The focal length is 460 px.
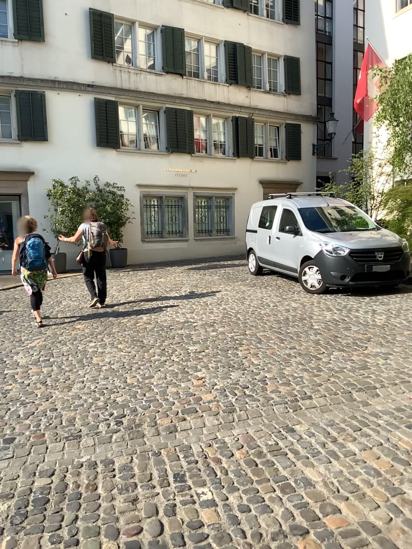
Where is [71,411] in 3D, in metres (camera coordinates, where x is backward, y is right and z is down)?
(-3.63, -1.08, 1.10)

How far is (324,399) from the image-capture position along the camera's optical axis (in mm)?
3594

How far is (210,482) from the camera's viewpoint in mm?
2541

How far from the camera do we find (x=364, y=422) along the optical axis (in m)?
3.16

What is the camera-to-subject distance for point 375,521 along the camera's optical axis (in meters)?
2.14

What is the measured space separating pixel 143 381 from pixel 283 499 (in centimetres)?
207

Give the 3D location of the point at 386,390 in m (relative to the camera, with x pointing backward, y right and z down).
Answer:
(-3.71, 1.46, 0.95)

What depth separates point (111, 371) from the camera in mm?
4492

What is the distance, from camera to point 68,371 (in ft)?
15.0

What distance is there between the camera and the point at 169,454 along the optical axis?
2.88 metres

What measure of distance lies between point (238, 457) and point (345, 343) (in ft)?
8.29

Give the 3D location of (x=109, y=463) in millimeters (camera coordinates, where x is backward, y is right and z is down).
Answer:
(-2820, -600, 1173)

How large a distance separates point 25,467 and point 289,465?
1.61 meters

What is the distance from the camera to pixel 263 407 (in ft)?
11.4

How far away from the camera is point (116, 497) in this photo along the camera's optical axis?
2453 millimetres

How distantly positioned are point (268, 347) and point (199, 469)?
2364mm
